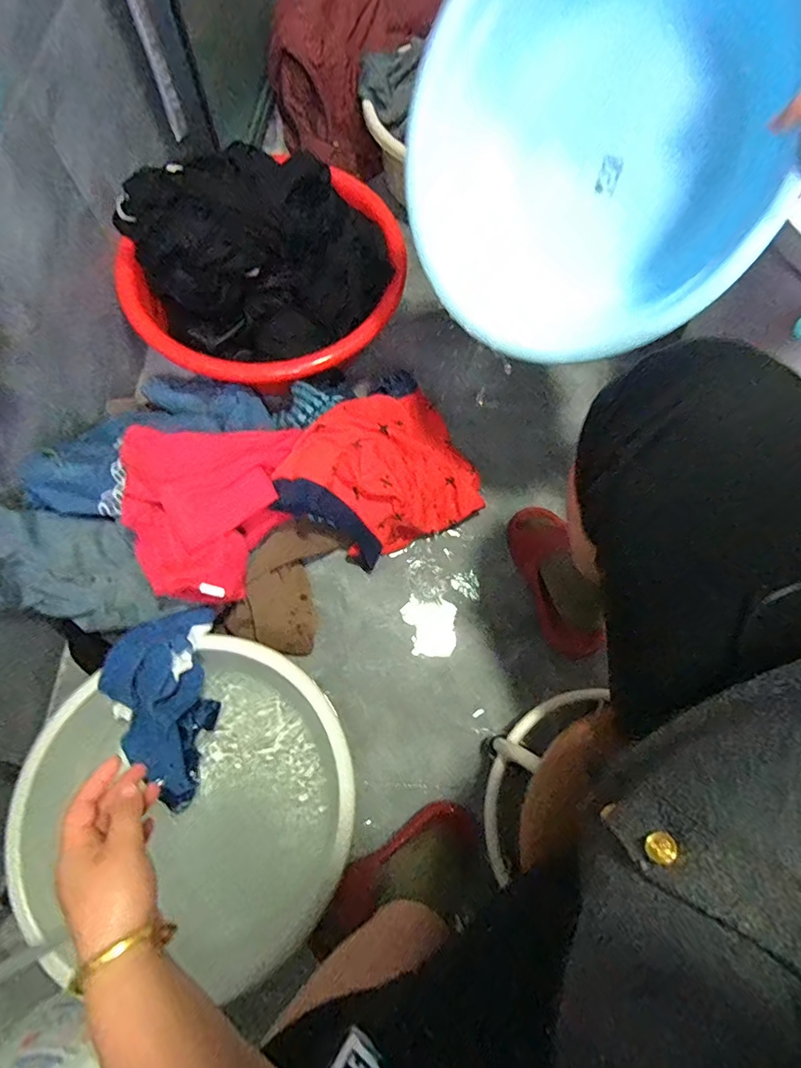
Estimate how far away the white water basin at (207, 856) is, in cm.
62.8
